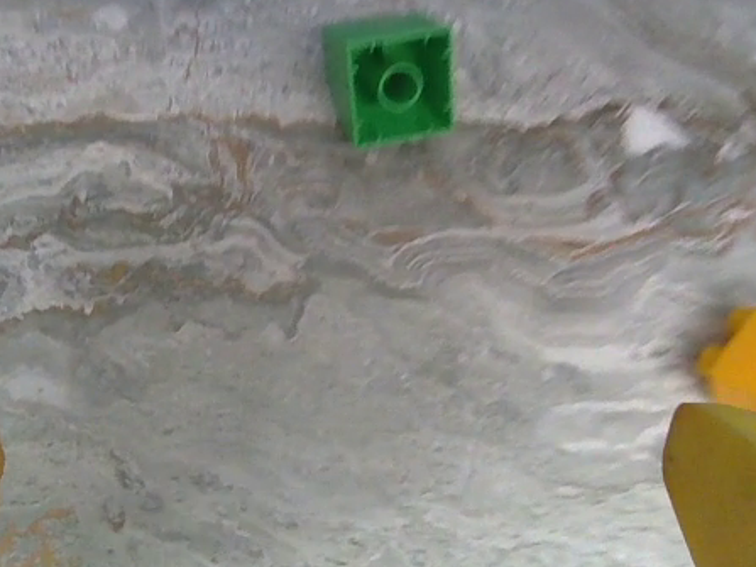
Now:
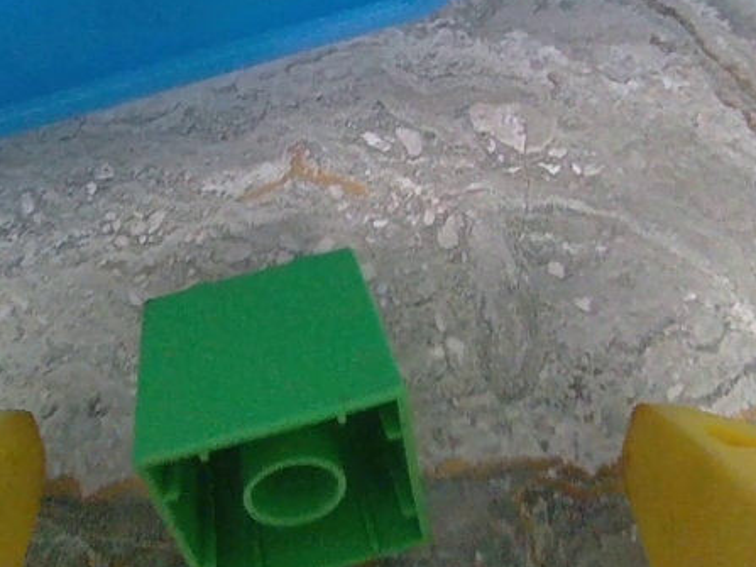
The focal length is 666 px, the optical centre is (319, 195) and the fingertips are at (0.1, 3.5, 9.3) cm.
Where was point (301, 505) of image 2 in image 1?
[401, 98]
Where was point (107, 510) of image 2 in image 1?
[292, 133]
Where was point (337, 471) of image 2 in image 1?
[418, 78]
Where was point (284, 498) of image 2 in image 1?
[393, 95]
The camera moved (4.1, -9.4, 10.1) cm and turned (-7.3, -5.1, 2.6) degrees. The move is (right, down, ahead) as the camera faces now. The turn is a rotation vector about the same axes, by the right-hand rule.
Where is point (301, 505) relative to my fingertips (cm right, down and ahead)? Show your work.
In image 1: (401, 98)
Lens distortion: small
With the camera's turn undone = (401, 98) rotated by (7.3, 5.1, -2.6) degrees = (459, 2)
Shift in y = 2 − 505 = -503 px
Pixels from centre = 2 − 195 = -193 px
Depth = (focal length × move down − pixels from centre × move ahead) / shift = (666 × (-9.4) − (-193) × 10.1) / (-503) = (-6260.4 − (-1949.3)) / (-503) = -4311.1 / (-503) = 8.6 cm
Right of the camera = (x − centre x) × depth / focal length = (301 − 319) × 8.6 / 666 = -0.2 cm
Down from the camera = (y − centre y) × depth / focal length = (505 − 195) × 8.6 / 666 = 4.0 cm
From the fingertips = (right, down, depth) − fingertips = (-0.2, 4.0, 8.6) − (0.1, 3.5, 9.3) = (-0.3, 0.5, -0.7) cm
Is that point where the fingertips would close? yes
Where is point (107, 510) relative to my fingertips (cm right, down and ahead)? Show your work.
In image 1: (292, 133)
Lens distortion: small
With the camera's turn undone = (292, 133) rotated by (7.3, 5.1, -2.6) degrees = (347, 46)
Shift in y = 46 − 510 = -464 px
Pixels from centre = 46 − 195 = -149 px
Depth = (focal length × move down − pixels from centre × move ahead) / shift = (666 × (-9.4) − (-149) × 10.1) / (-464) = (-6260.4 − (-1504.9)) / (-464) = -4755.5 / (-464) = 10.2 cm
Right of the camera = (x − centre x) × depth / focal length = (107 − 319) × 10.2 / 666 = -3.2 cm
Down from the camera = (y − centre y) × depth / focal length = (510 − 195) × 10.2 / 666 = 4.8 cm
From the fingertips = (right, down, depth) − fingertips = (-3.2, 4.8, 10.2) − (0.1, 3.5, 9.3) = (-3.3, 1.3, 0.9) cm
Is that point where the fingertips would close? maybe
